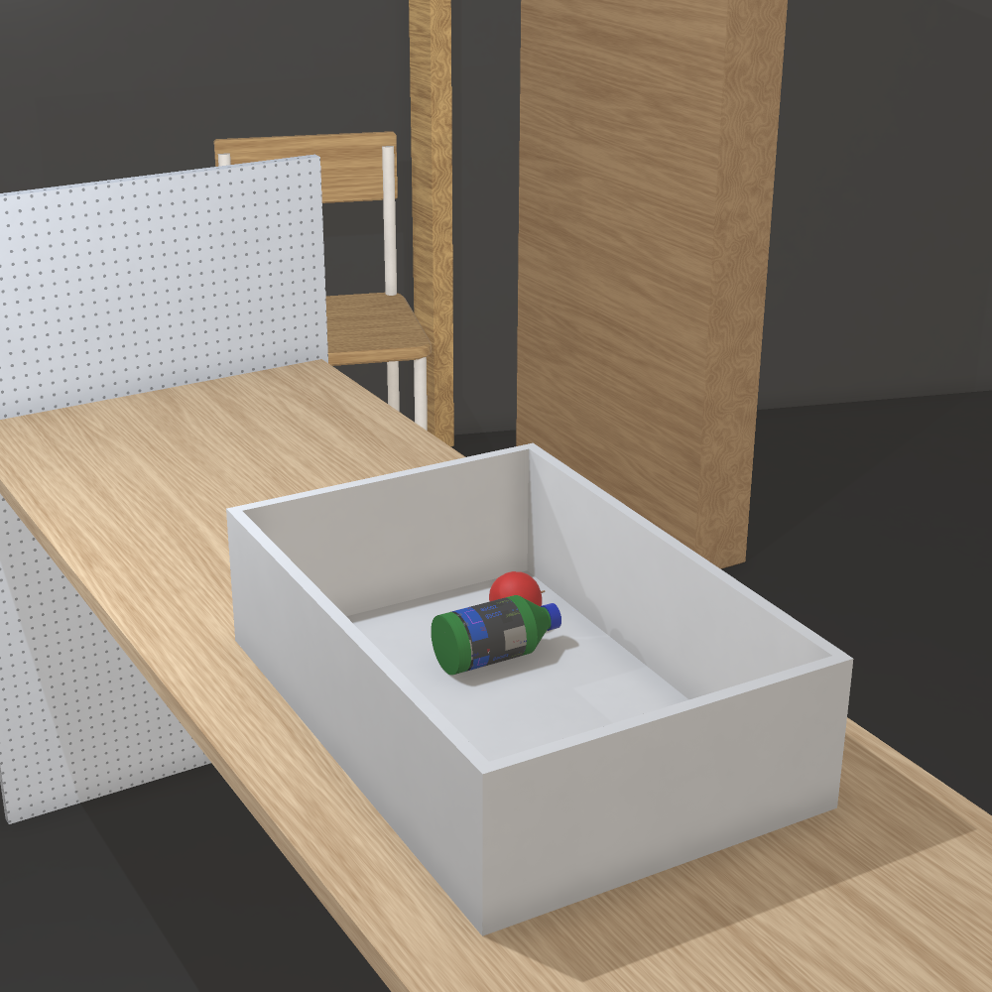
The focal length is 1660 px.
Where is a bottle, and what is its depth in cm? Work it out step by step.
Pixel: (490, 632)
Edge pixels: (434, 648), (559, 613)
Size in pixels = sqrt((559 - 434)^2 + (648 - 613)^2) = 130 px
Real size: about 15.1 cm
Distance from the camera = focal length * real size / size in pixels = 1660 * 15.1 / 130 = 192.8 cm
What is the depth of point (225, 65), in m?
3.896
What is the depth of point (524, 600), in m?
1.879
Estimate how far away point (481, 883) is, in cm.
143.9
